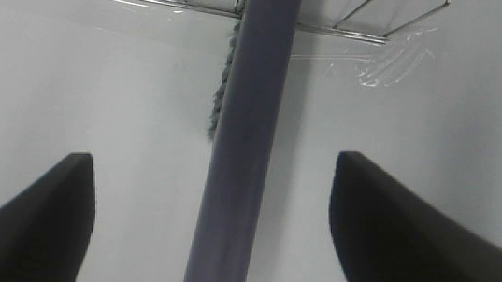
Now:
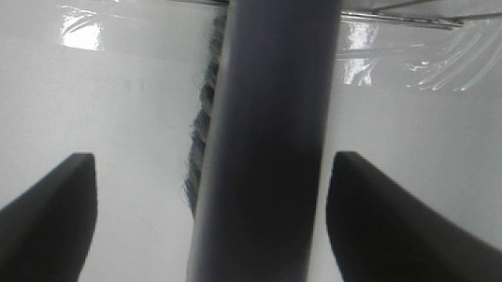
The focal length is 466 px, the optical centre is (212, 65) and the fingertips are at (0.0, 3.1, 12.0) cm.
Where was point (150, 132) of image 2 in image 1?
[187, 97]
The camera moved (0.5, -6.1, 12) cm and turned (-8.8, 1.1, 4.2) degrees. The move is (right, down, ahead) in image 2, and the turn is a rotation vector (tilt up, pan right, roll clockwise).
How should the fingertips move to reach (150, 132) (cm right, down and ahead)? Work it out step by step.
In image 1: (187, 97)
Lens distortion: small
With the camera's turn undone = (187, 97) rotated by (8.8, -1.1, -4.2) degrees = (178, 27)
Shift in y = 27 - 132 = -105 px
Pixels from centre = 27 - 65 = -38 px
Depth = (focal length * move down - pixels from centre * move ahead) / shift = (466 * (-6.1) - (-38) * 12) / (-105) = (-2842.6 - (-456)) / (-105) = -2386.6 / (-105) = 22.7 cm
Right of the camera = (x - centre x) * depth / focal length = (150 - 212) * 22.7 / 466 = -3.0 cm
Down from the camera = (y - centre y) * depth / focal length = (132 - 65) * 22.7 / 466 = 3.3 cm
Offset = (right, down, depth) - fingertips = (-3.0, 3.3, 22.7) - (0.0, 3.1, 12.0) = (-3.0, 0.2, 10.7) cm
Would closing now pinch that exact spot? no
